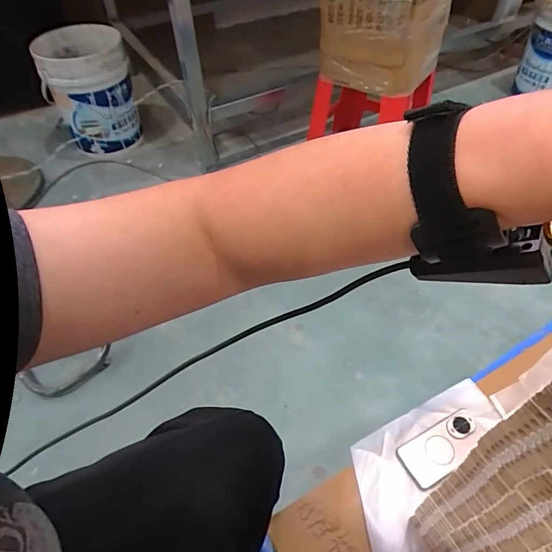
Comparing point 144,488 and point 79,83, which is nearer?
point 144,488

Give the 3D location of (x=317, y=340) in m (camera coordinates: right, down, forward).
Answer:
(0.106, 0.165, 1.078)

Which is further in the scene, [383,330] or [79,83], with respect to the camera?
[79,83]

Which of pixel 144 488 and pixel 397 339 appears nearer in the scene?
pixel 144 488

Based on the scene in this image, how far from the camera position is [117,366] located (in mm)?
1074

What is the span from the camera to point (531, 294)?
1.146 metres

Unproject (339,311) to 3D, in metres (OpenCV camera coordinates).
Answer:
(0.172, 0.096, 1.150)

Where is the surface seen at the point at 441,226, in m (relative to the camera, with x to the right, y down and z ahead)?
(0.073, -0.022, 0.188)

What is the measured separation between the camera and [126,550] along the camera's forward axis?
1.356 ft

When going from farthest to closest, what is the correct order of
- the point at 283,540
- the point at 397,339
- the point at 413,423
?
1. the point at 397,339
2. the point at 413,423
3. the point at 283,540

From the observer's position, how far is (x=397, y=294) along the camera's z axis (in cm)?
122.6

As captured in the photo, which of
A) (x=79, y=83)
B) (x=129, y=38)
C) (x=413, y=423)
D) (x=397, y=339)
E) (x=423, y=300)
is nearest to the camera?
(x=413, y=423)

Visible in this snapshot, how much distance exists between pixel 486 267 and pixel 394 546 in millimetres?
597

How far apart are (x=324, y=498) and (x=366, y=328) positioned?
0.492 metres

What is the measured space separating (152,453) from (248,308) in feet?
2.356

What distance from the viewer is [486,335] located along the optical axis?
3.669 feet

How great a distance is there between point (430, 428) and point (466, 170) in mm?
731

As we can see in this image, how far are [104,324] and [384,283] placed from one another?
1.076 meters

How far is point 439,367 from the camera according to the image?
1.044m

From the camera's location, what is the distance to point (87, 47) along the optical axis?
154.4cm

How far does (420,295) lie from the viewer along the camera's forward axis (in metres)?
1.238

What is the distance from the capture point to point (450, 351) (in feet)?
3.565

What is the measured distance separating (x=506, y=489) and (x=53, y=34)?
1.843 m
